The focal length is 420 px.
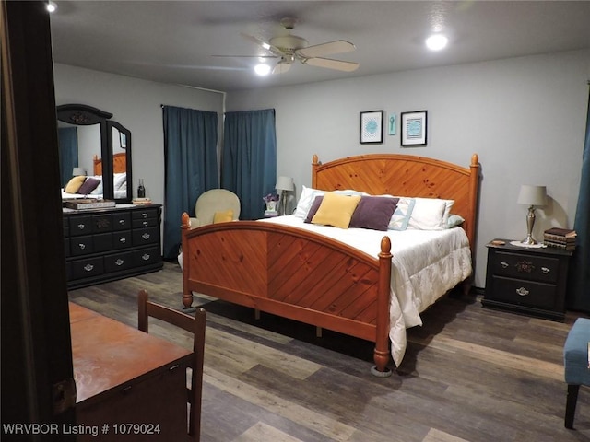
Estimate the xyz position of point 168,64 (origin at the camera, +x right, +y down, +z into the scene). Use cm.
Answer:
(-134, -165, 443)

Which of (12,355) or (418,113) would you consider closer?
(12,355)

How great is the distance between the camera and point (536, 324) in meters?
3.54

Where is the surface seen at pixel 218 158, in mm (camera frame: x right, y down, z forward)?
(-1158, -936, 6316)

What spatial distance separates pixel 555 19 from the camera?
292 centimetres

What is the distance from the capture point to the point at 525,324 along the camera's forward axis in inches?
139

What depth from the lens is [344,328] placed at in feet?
9.36

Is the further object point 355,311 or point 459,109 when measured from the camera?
point 459,109

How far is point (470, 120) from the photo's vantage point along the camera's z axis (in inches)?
167

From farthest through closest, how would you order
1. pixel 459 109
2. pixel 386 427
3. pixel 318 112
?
1. pixel 318 112
2. pixel 459 109
3. pixel 386 427

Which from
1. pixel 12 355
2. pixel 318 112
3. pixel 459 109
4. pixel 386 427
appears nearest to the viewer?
pixel 12 355

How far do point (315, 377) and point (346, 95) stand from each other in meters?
3.47

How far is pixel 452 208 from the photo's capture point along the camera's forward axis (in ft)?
14.1

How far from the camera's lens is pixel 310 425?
2.15 metres

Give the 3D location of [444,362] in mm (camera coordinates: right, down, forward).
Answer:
(1022, 966, 2865)

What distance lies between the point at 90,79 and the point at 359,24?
3.26 meters

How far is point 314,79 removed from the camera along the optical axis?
16.7ft

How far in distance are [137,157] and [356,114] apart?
9.12 feet

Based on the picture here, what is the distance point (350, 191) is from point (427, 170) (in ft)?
2.73

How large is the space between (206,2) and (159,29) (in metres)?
0.75

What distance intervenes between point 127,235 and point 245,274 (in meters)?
2.16

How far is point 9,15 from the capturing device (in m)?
0.53

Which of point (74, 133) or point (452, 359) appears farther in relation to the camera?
point (74, 133)
